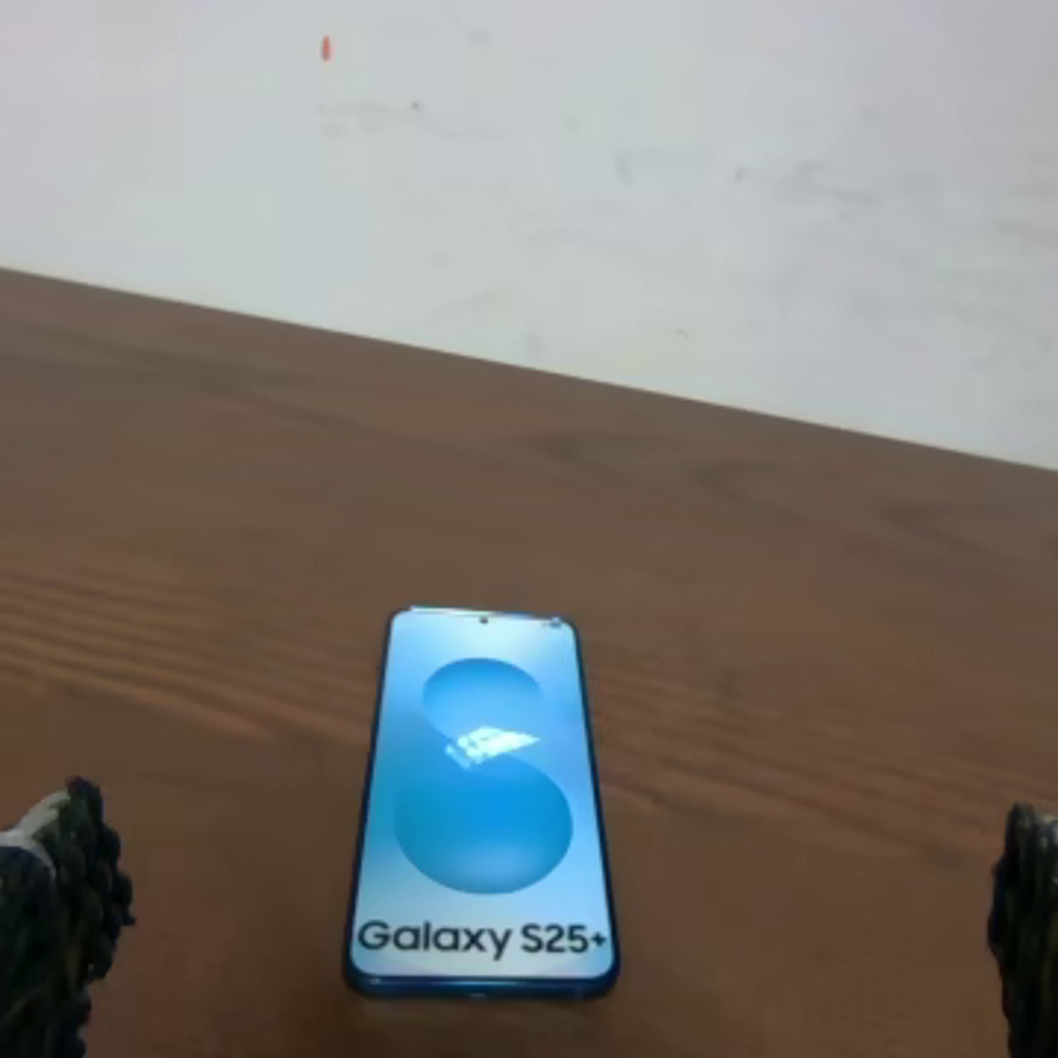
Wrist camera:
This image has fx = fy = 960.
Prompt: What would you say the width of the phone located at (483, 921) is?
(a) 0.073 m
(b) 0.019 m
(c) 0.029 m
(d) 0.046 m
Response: a

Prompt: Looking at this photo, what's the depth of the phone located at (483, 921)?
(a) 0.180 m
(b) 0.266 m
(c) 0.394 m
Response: b

